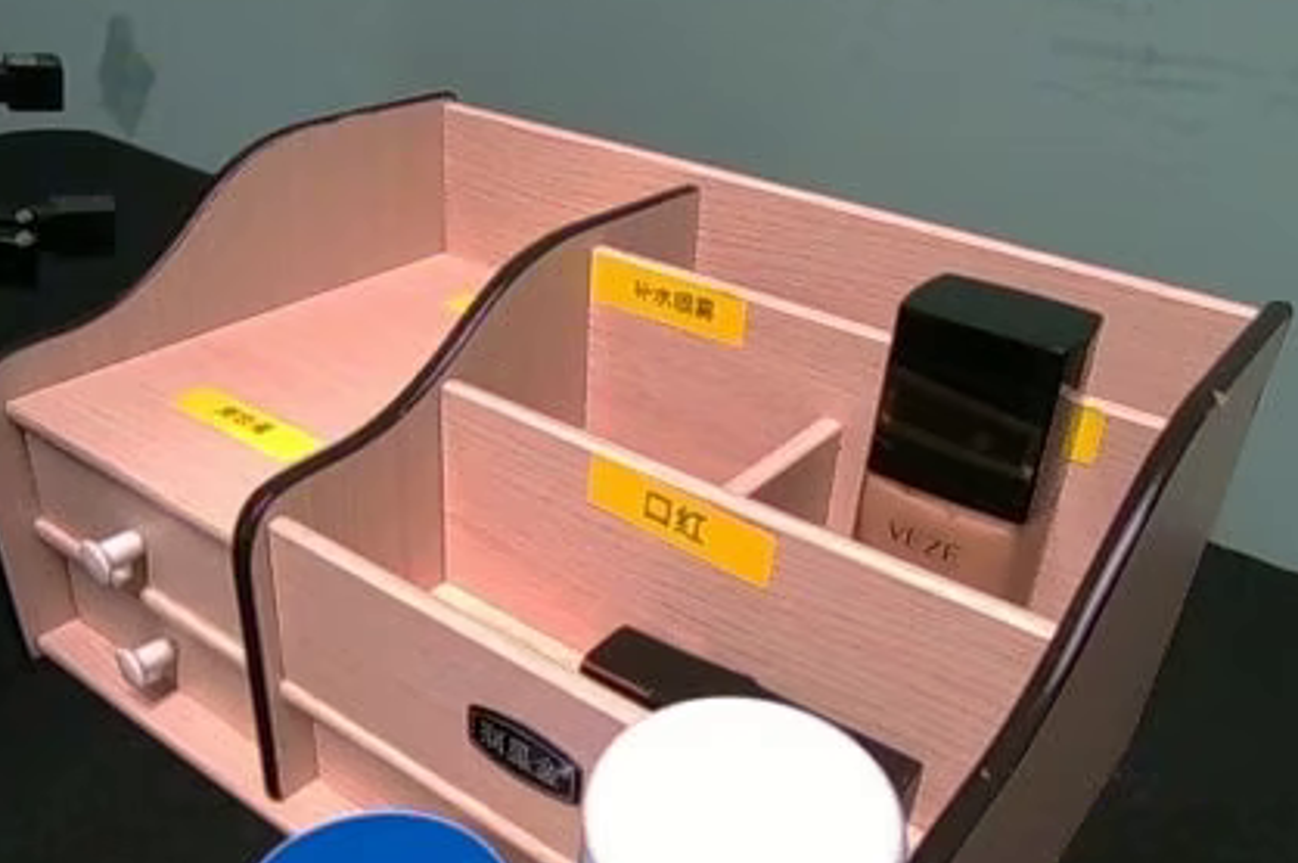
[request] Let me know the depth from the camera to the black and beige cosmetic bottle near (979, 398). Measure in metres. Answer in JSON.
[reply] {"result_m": 0.256}
